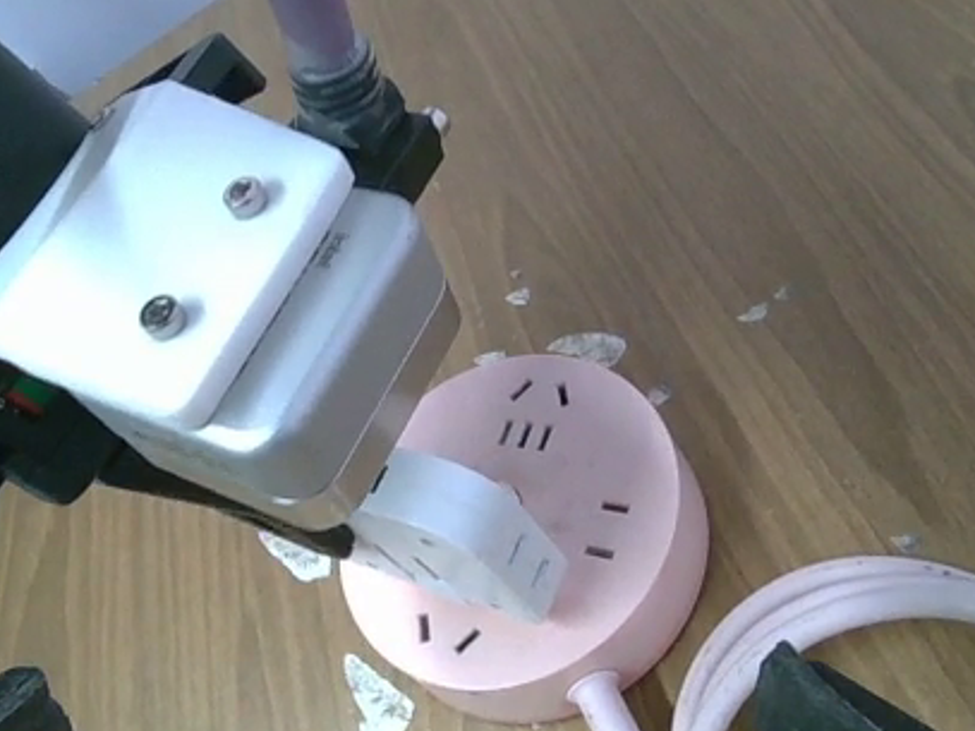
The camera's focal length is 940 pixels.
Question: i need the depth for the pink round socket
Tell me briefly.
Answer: The pink round socket sits about 26.3 cm away.

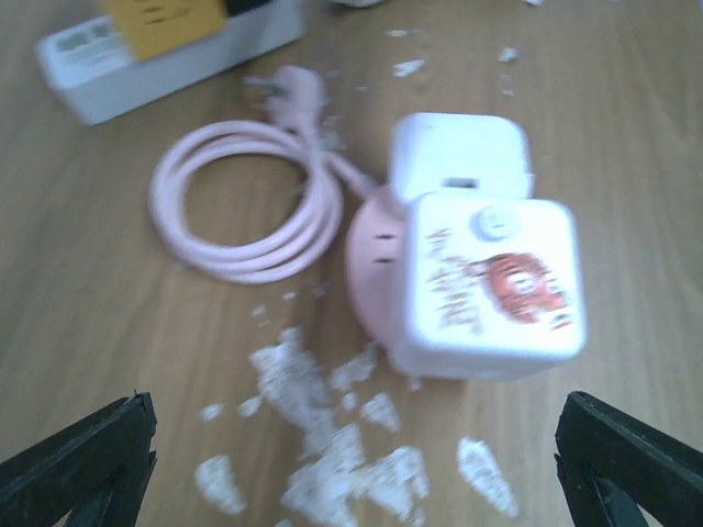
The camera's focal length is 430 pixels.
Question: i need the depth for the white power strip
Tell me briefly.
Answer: The white power strip sits about 25.4 cm away.

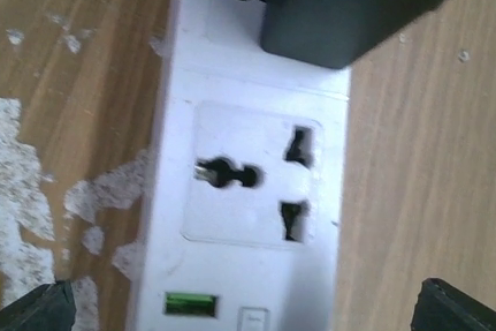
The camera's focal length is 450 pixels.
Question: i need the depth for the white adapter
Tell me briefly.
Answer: The white adapter sits about 10.7 cm away.

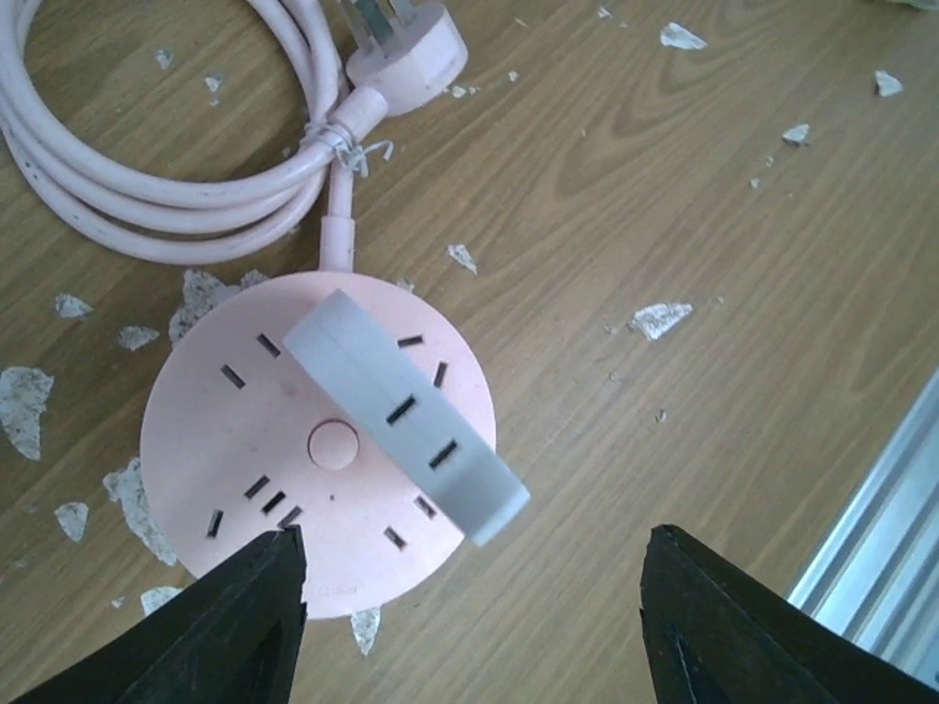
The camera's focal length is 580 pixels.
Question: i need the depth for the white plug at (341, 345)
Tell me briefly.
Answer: The white plug at (341, 345) sits about 11.1 cm away.

